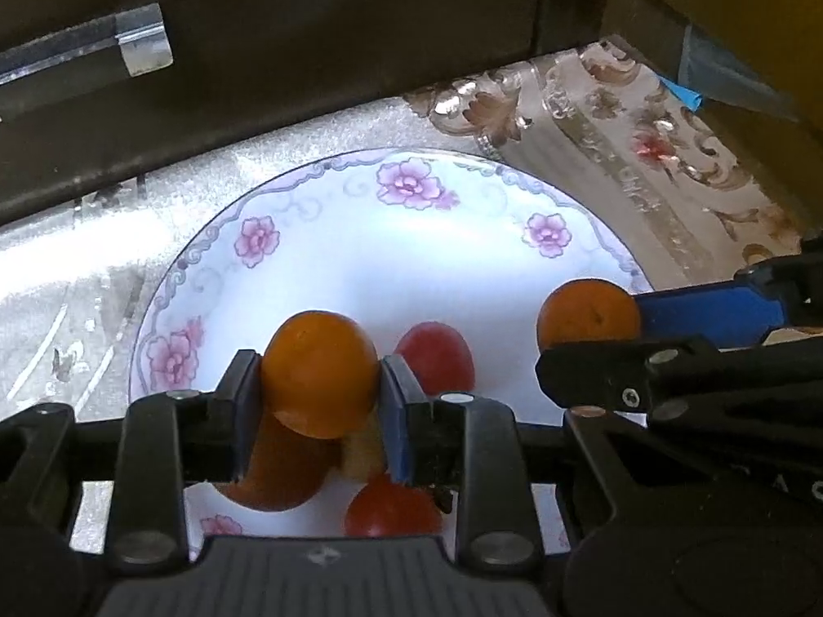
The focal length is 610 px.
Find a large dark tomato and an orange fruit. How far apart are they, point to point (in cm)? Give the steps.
Large dark tomato: at (387, 508), depth ~ 15.8 cm
Orange fruit: at (318, 364), depth ~ 13.8 cm
Gap in the image plane ~ 5.1 cm
Depth gap = 15.8 - 13.8 = 2.0 cm
Total distance = sqrt(gap in the image plane**2 + depth gap**2) = sqrt(5.1**2 + 2.0**2) = 5.5 cm
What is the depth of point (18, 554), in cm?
5.3
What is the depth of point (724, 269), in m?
0.225
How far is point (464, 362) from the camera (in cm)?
18.9
